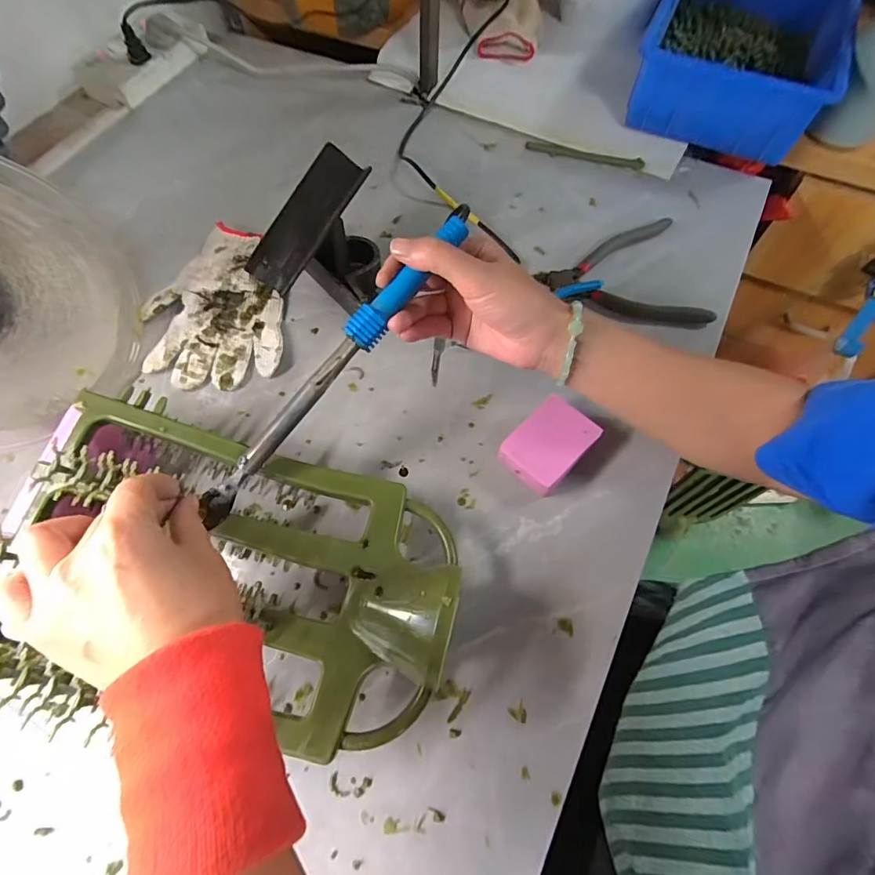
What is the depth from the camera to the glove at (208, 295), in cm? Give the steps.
Edges: (220, 222), (220, 390)
Actual size across the line of sight ≈ 17.4 cm
Size in pixels = 390 - 222 = 168 px
Focal length ≈ 470 px
Depth = focal length · actual size / size in pixels = 470 · 17.4 / 168 = 48.7 cm
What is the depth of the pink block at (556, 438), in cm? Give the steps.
Edges: (582, 413), (520, 479)
Actual size across the line of sight ≈ 7.8 cm
Size in pixels = √((582 - 520)² + (479 - 413)²) = 91 px
Depth = focal length · actual size / size in pixels = 470 · 7.8 / 91 = 40.3 cm
